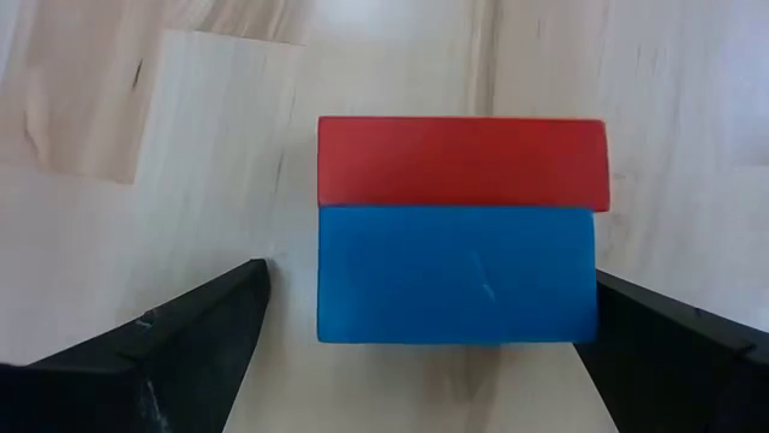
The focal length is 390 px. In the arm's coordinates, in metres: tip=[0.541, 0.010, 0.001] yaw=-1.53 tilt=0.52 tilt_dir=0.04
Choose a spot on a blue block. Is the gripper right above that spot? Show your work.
Blue block: pixel (457, 274)
Spot straight below the gripper: (420, 279)
Error right in the picture ≈ 0.006 m
Error up in the picture ≈ 0.002 m
Picture right, in the arm's axes = (cos(yaw), sin(yaw)) = (cos(-1.53), sin(-1.53)) = (0.041, -0.999)
Picture up, in the arm's axes = (-sin(yaw), cos(yaw)) = (0.999, 0.041)
Move = error right · picture right + error up · picture up = 0.006 · (0.041, -0.999) + 0.002 · (0.999, 0.041) = (0.002, -0.006) m
New position = tip + move = (0.541, 0.010) + (0.002, -0.006) = (0.543, 0.004) m
Distance to move = √(0.002² + (-0.006)²) = 0.006 m
Lined up (within 0.02 m)? 0.006 < 0.02, so yes
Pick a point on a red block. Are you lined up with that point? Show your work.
Red block: pixel (462, 161)
Spot straight below the gripper: (420, 279)
Error right in the picture ≈ 0.010 m
Error up in the picture ≈ 0.030 m
Picture right, in the arm's axes = (cos(yaw), sin(yaw)) = (cos(-1.53), sin(-1.53)) = (0.041, -0.999)
Picture up, in the arm's axes = (-sin(yaw), cos(yaw)) = (0.999, 0.041)
Move = error right · picture right + error up · picture up = 0.010 · (0.041, -0.999) + 0.030 · (0.999, 0.041) = (0.030, -0.009) m
New position = tip + move = (0.541, 0.010) + (0.030, -0.009) = (0.571, 0.001) m
Distance to move = √(0.030² + (-0.009)²) = 0.031 m
Lined up (within 0.02 m)? 0.031 ≥ 0.02, so no
